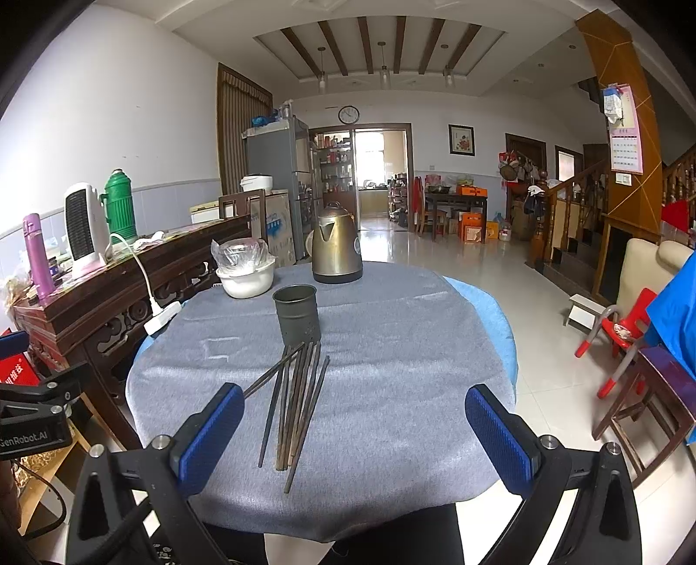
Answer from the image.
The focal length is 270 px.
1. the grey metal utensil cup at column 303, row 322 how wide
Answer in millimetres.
73 mm.
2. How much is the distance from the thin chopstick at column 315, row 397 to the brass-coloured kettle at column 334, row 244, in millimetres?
482 mm.
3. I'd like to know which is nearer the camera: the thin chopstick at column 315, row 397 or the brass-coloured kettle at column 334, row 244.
The thin chopstick.
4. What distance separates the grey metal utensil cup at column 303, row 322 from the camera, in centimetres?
47.7 cm.
